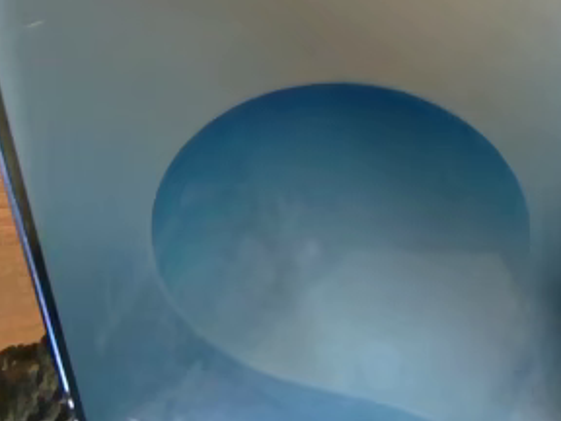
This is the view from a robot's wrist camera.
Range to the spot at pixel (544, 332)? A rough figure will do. 8 cm
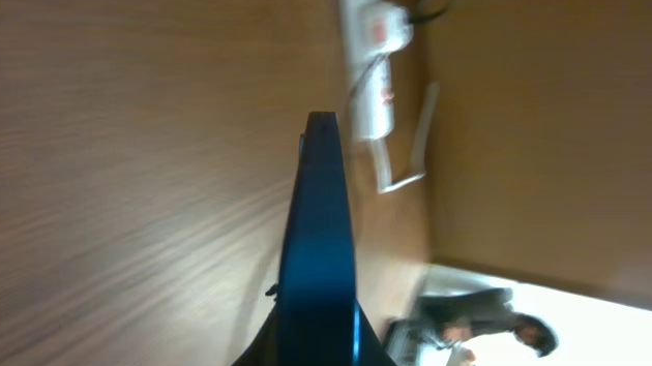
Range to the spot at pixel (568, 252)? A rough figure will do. 71 cm
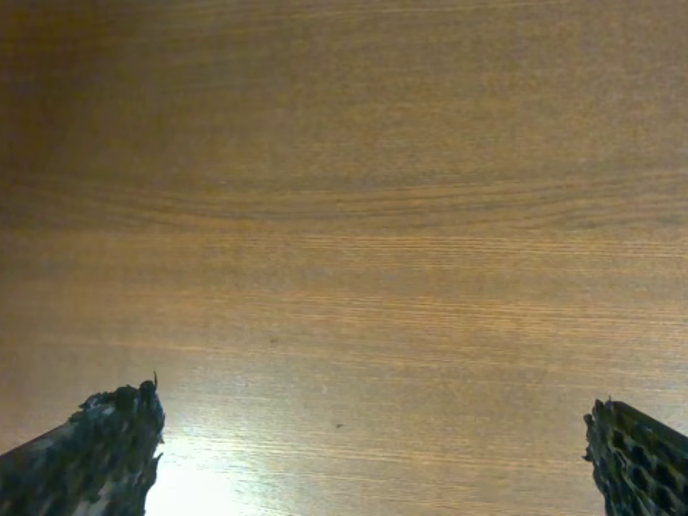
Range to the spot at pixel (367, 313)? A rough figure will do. 35 cm
